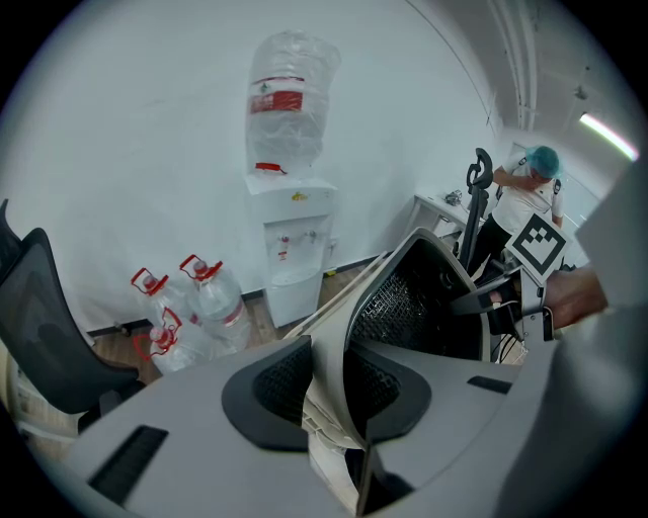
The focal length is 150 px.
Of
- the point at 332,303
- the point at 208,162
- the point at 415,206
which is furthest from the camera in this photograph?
the point at 415,206

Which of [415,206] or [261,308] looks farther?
[415,206]

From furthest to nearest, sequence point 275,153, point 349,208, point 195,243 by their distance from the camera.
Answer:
point 349,208 → point 195,243 → point 275,153

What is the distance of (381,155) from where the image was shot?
84.0 centimetres

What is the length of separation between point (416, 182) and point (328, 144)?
3.149 feet

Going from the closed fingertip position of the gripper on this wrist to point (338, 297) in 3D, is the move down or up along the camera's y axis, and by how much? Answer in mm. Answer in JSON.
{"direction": "down", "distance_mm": 247}

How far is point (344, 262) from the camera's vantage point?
1.358 m

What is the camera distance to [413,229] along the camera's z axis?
154.3cm

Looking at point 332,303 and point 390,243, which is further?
point 390,243

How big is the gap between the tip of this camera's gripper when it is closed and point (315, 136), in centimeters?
54.2

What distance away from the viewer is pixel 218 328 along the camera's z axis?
0.691 m

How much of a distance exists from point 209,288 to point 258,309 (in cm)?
47.4

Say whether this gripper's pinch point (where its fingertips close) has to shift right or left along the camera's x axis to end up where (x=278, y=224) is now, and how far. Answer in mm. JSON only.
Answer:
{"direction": "left", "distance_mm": 155}

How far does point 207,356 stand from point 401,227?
1.785 m

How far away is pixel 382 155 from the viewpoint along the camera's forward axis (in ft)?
2.767

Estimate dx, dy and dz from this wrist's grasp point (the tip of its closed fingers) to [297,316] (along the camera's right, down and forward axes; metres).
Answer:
(-0.175, 0.306, 0.830)

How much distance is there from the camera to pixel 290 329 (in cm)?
93.2

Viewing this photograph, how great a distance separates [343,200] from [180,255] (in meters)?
0.991

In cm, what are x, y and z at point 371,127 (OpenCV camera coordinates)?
(27.4, -76.1, 69.0)

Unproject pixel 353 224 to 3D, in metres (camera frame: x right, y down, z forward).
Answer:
(0.230, -0.274, 1.115)

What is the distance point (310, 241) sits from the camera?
61.5cm

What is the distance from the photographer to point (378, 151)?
810 mm

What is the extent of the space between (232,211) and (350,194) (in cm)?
70.2

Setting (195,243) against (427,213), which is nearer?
(195,243)

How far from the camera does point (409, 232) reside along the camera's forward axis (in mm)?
1529

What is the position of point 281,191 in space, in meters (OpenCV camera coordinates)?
(-0.122, -0.205, 0.422)

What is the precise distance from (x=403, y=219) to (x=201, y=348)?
176.0 centimetres
